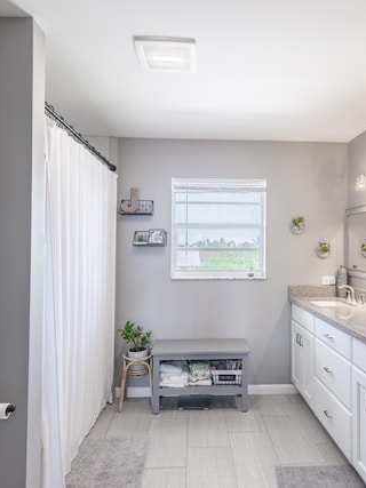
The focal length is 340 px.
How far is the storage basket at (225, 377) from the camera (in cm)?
305.3
